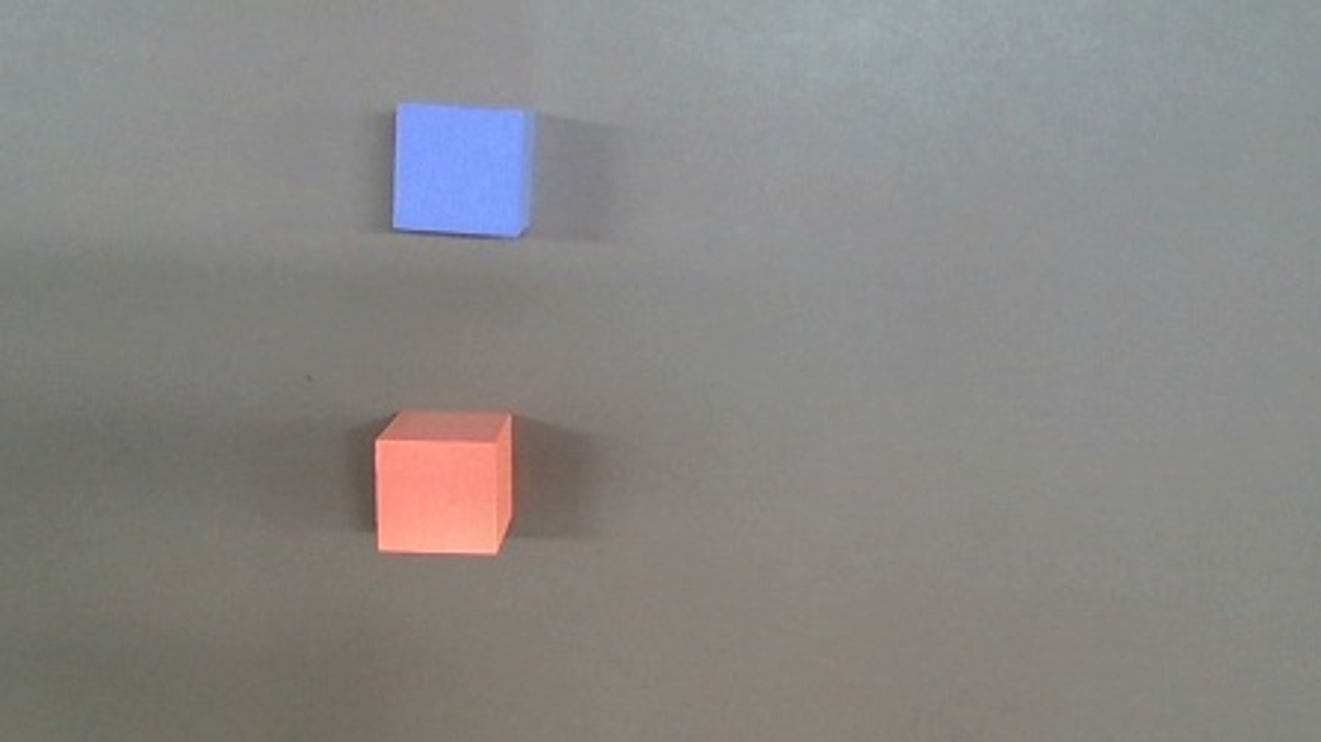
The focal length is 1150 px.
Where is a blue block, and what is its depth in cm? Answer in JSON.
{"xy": [465, 158], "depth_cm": 54.6}
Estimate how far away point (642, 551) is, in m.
0.655
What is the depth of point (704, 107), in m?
0.601
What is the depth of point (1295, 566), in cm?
64.7
